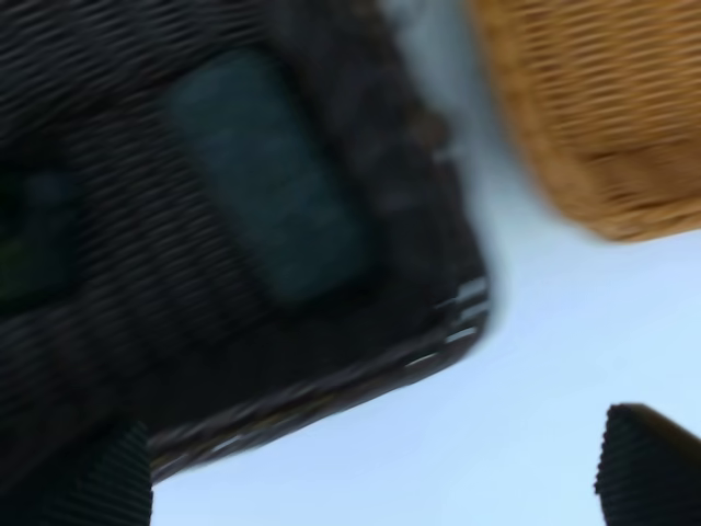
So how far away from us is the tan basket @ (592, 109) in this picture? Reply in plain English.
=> 12.0 inches.
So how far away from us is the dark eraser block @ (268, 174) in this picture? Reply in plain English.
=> 12.7 inches.
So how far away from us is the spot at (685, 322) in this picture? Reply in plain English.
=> 13.2 inches.
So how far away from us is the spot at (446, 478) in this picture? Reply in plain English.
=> 13.4 inches.
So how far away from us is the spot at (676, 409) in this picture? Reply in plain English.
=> 13.4 inches.
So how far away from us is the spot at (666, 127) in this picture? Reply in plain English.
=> 12.0 inches.
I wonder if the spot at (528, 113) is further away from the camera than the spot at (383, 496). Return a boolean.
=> False
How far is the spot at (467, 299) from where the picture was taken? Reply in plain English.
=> That's 10.1 inches.
